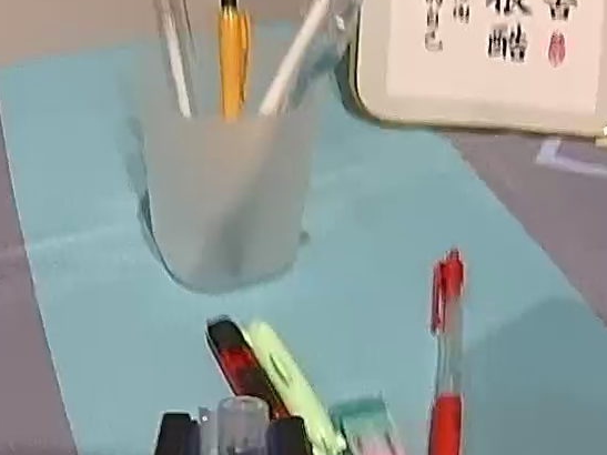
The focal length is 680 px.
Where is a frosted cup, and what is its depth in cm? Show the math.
Location: (222, 184)
Edge pixels: (145, 174), (305, 195)
Span in the image = sqrt((305 - 145)**2 + (195 - 174)**2) = 161 px
True span ~ 6.8 cm
Distance = focal length * true span / span in the image = 680 * 6.8 / 161 = 28.7 cm
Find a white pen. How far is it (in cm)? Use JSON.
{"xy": [277, 93], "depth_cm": 25.4}
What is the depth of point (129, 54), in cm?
46.5
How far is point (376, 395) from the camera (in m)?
0.275
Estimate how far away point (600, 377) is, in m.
0.282
